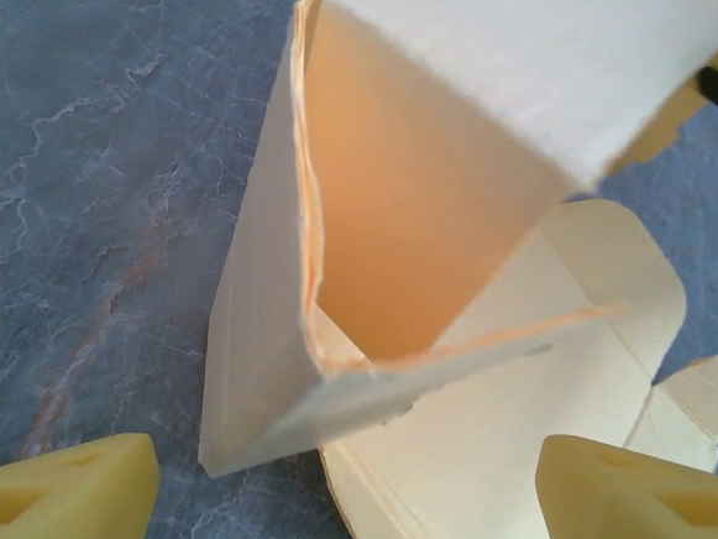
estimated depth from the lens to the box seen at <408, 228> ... 0.07 m
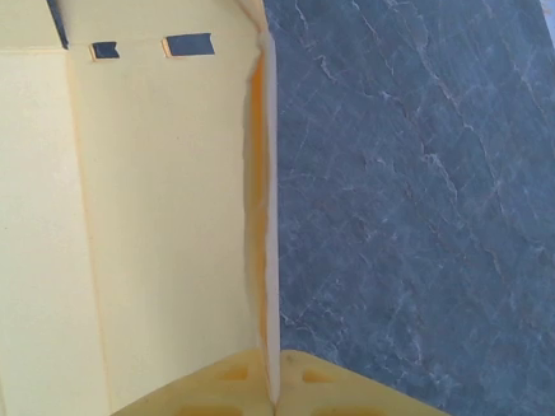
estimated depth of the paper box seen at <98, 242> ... 0.20 m
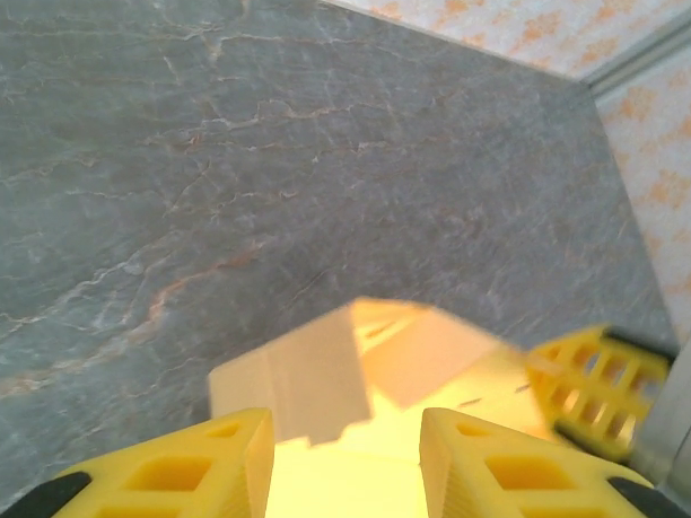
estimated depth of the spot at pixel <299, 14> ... 0.40 m
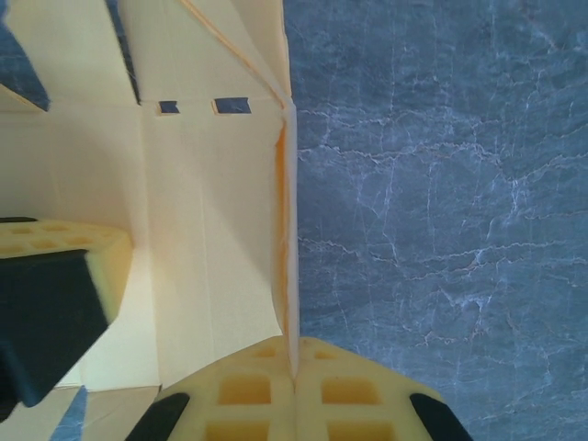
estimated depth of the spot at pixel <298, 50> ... 0.17 m
